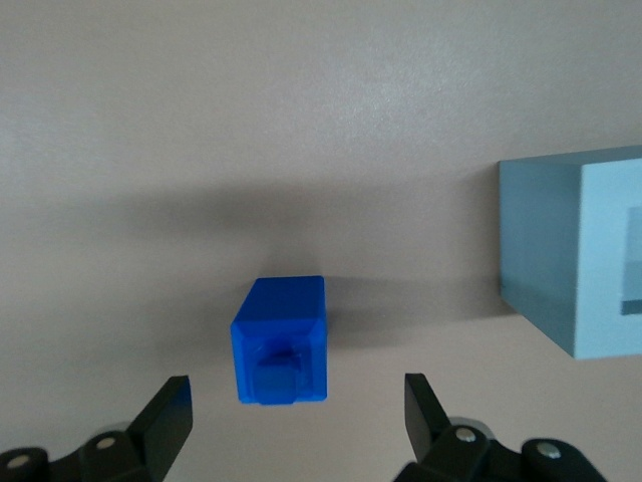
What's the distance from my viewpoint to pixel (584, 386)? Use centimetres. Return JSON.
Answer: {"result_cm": 27.2}
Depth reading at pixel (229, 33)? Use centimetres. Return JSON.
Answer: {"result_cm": 22.0}
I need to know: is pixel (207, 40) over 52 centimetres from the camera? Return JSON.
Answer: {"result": false}
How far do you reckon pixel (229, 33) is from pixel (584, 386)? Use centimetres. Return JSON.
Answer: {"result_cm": 33.0}
